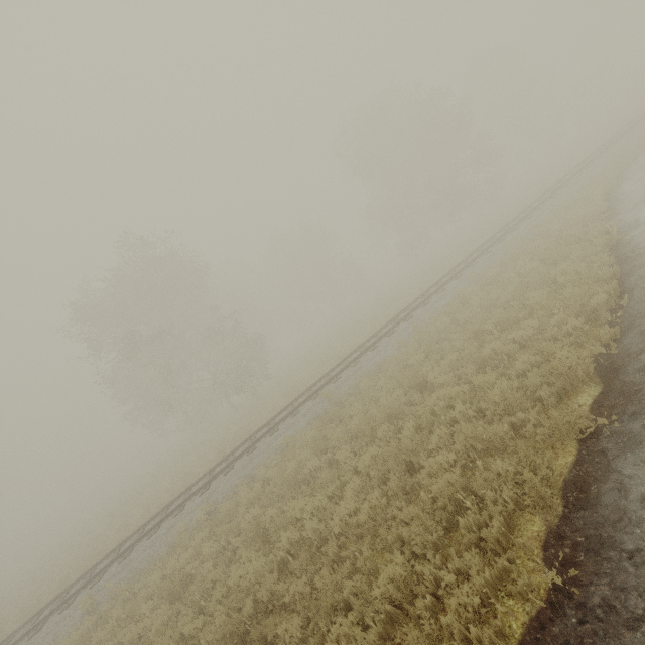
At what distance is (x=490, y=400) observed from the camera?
22.6 feet

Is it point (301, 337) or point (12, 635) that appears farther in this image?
point (301, 337)

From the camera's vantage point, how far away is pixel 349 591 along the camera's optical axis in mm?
5180

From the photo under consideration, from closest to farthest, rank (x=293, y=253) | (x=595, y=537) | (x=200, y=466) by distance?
(x=595, y=537), (x=200, y=466), (x=293, y=253)

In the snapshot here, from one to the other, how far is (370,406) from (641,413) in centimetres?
736

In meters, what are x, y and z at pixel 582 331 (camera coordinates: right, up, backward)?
(5.74, -0.19, -7.13)

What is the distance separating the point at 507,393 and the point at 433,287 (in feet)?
44.1

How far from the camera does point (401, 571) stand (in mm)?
4512

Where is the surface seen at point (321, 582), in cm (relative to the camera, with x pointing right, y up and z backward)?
(-1, -434, -539)

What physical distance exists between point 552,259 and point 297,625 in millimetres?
12949

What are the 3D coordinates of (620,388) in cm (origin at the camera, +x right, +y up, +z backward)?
(513, -114, -555)

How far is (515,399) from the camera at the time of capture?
6250 millimetres

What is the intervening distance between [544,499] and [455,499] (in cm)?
129

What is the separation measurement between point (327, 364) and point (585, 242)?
43.3 feet

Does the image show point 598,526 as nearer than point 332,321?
Yes

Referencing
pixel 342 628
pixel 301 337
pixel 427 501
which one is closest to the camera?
pixel 342 628

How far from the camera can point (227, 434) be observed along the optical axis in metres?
22.4

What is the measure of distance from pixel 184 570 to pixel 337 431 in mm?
5740

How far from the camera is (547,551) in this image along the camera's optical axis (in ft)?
13.5

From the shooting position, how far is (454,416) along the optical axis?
748 centimetres

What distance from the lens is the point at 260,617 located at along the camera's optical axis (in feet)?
20.1

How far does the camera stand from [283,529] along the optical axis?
7.85m

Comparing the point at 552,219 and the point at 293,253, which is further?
the point at 293,253
